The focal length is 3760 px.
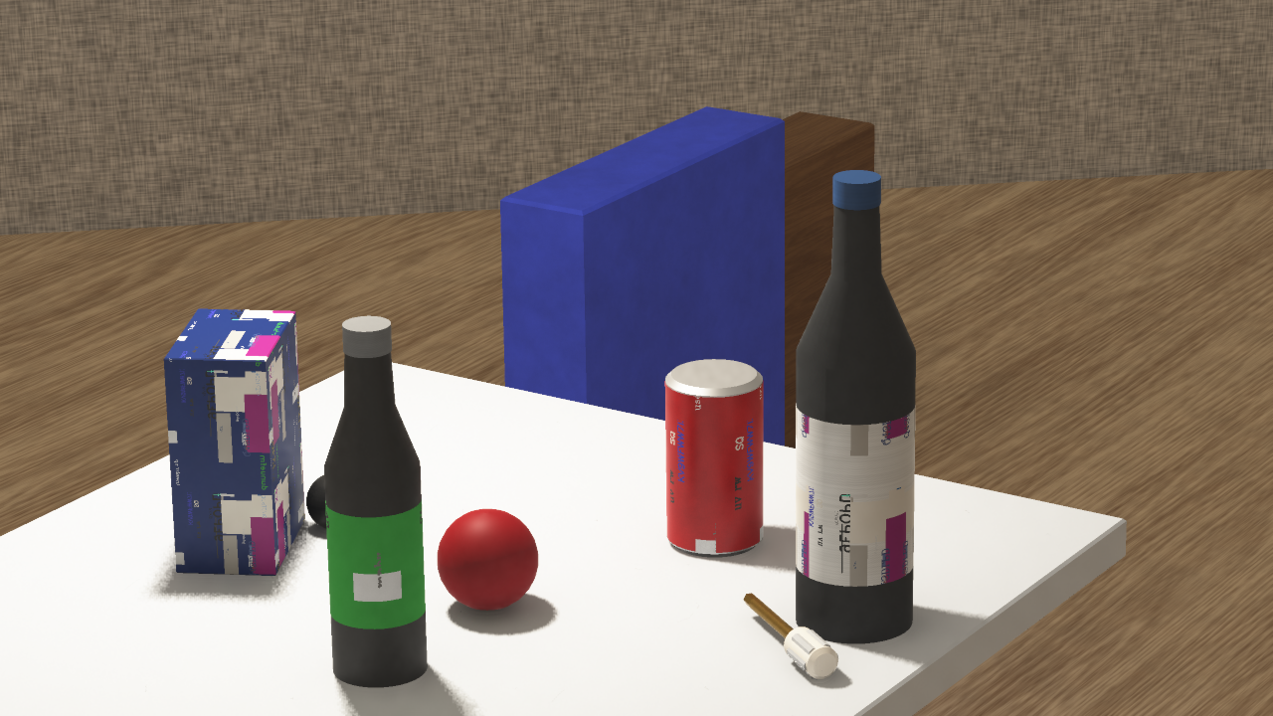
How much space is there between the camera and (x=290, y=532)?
257.6 centimetres

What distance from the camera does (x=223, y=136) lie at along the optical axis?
5.921m

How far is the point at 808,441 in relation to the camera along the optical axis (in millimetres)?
2384

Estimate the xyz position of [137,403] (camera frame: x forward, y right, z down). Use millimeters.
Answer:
(5197, -689, 62)

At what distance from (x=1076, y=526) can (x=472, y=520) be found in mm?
435

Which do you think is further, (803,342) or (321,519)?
(321,519)

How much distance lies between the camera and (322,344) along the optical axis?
5.416 m

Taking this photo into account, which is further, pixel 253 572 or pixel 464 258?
pixel 464 258

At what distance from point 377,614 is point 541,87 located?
12.033 ft

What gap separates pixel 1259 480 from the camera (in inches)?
191.61

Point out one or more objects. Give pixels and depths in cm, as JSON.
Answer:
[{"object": "screwdriver", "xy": [799, 642], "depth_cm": 236.6}, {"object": "ball", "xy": [487, 559], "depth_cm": 243.4}]

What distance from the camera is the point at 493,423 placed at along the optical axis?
2.801m

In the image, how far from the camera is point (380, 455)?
231.4cm

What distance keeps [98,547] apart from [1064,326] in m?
3.035

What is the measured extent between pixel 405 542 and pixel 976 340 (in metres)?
3.127

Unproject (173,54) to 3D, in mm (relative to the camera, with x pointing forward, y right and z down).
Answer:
(5867, -722, -474)

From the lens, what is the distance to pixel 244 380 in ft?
8.153

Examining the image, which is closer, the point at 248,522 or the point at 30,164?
the point at 248,522
